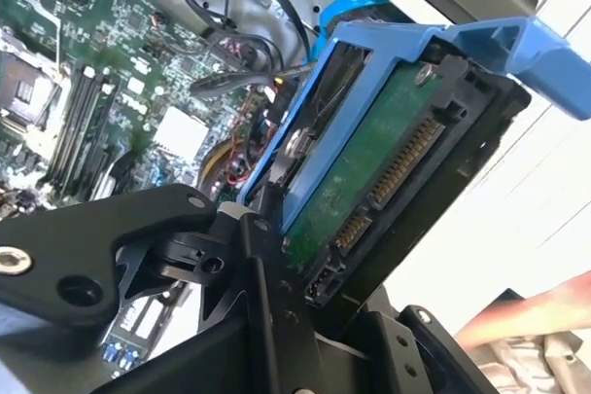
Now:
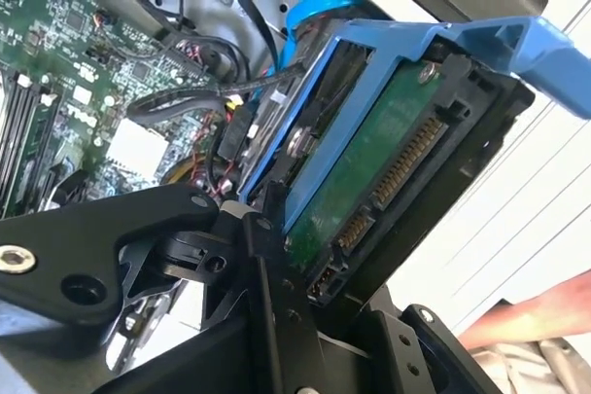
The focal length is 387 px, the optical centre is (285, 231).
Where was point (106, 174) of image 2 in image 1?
[151, 157]
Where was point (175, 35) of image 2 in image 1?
[219, 33]
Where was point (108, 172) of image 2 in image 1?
[153, 155]
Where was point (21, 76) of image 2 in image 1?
[87, 68]
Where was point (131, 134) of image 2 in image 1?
[176, 121]
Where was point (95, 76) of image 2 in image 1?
[148, 69]
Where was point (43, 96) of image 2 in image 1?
[104, 85]
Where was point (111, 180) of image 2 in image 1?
[156, 162]
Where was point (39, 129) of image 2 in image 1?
[98, 115]
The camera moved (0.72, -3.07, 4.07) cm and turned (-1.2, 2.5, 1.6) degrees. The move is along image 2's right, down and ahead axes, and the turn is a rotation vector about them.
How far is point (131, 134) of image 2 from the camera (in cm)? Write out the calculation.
Same point in image 1: (176, 121)
Lens distortion: small
Corrected for the turn = (176, 121) rotated by (1.2, -2.5, -1.6) degrees = (154, 114)
Shift in x = 154 - 131 = 23 px
Pixels from centre = 154 - 285 = -131 px
Depth = (focal length × move right - pixels from centre × move ahead) / shift = (387 × 0.72 - (-131) × 4.07) / 23 = (278.64 - (-533.17)) / 23 = 811.81 / 23 = 35.3 cm
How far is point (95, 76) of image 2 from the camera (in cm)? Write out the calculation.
Same point in image 1: (148, 69)
Lens distortion: small
Corrected for the turn = (148, 69) rotated by (1.2, -2.5, -1.6) degrees = (123, 61)
Shift in x = 123 - 95 = 28 px
Pixels from centre = 123 - 285 = -162 px
Depth = (focal length × move right - pixels from centre × move ahead) / shift = (387 × 0.72 - (-162) × 4.07) / 28 = (278.64 - (-659.34)) / 28 = 937.98 / 28 = 33.5 cm
